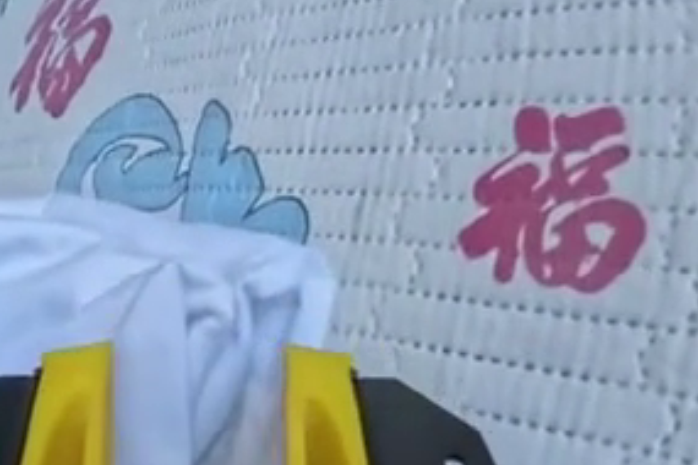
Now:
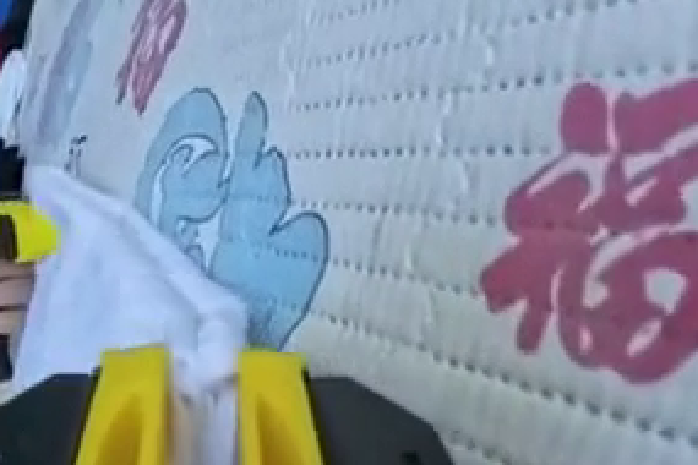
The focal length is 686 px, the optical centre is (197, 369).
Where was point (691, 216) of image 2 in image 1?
[613, 190]
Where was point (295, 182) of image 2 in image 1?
[267, 173]
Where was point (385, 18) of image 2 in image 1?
[350, 48]
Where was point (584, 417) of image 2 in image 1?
[552, 321]
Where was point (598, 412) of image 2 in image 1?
[562, 316]
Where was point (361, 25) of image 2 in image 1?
[325, 51]
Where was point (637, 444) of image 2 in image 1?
[592, 332]
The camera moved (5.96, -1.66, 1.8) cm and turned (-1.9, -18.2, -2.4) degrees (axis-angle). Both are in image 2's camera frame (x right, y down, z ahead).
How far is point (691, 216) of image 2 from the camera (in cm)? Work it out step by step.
In image 1: (613, 190)
Lens distortion: too large to triangulate
Depth ≈ 7.2 cm
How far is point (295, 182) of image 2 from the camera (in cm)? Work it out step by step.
In image 1: (267, 173)
Lens distortion: small
Without the rotation = (267, 173) rotated by (1.9, 18.2, 2.4) degrees = (515, 137)
Disparity in x = 515 - 295 = 220 px
Pixels from centre = 515 - 197 = 318 px
Depth = (focal length × move right - pixels from centre × move ahead) / disparity = (686 × 5.96 - 318 × 1.8) / 220 = (4088.56 - 572.4) / 220 = 3516.16 / 220 = 16.0 cm
